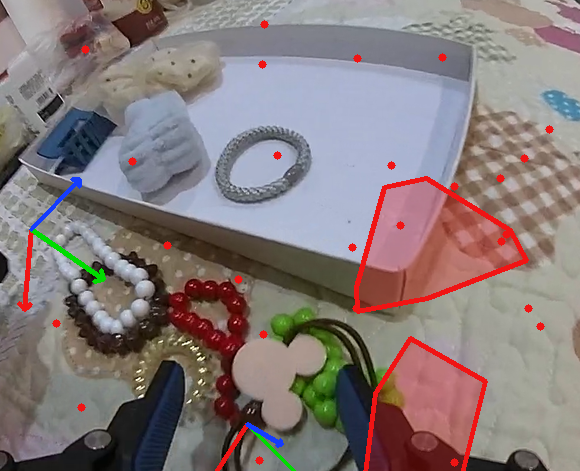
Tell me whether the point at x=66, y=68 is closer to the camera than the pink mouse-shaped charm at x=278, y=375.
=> No
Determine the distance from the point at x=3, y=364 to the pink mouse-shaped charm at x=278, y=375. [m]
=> 0.191 meters
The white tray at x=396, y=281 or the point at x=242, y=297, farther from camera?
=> The point at x=242, y=297
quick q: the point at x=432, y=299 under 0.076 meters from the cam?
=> No
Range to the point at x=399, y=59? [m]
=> 0.256 meters
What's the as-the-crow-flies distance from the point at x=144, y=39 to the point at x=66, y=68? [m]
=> 0.140 meters
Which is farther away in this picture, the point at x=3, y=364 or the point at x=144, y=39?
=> The point at x=144, y=39
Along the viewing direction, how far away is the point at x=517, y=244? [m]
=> 0.154 meters
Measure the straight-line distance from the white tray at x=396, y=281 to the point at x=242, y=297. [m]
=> 0.070 meters
